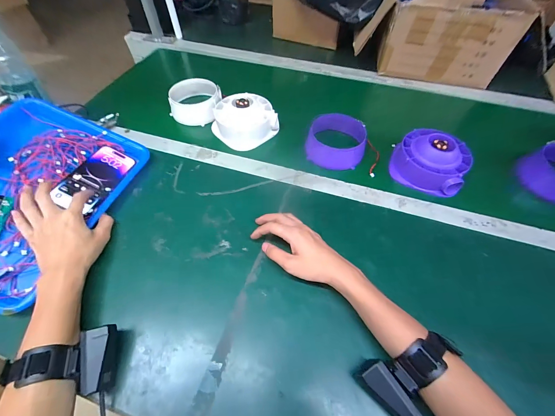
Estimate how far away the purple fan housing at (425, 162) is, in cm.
50.3
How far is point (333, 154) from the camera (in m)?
0.51
